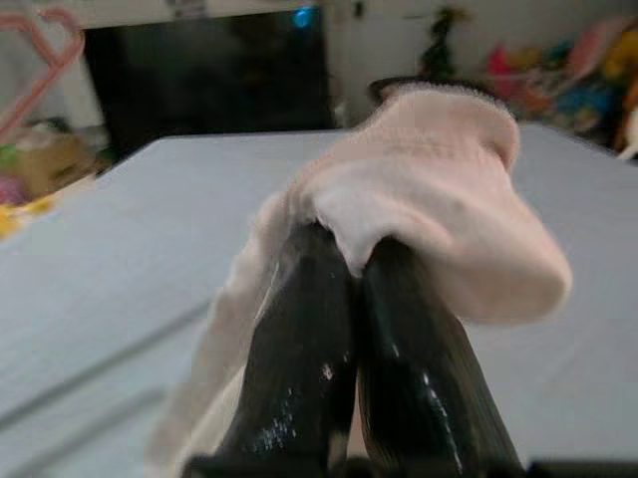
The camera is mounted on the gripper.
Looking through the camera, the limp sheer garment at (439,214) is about 8 cm away.
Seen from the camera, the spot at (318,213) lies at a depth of 8 cm.
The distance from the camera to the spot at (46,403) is 24 cm.
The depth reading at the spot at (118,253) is 42 cm.
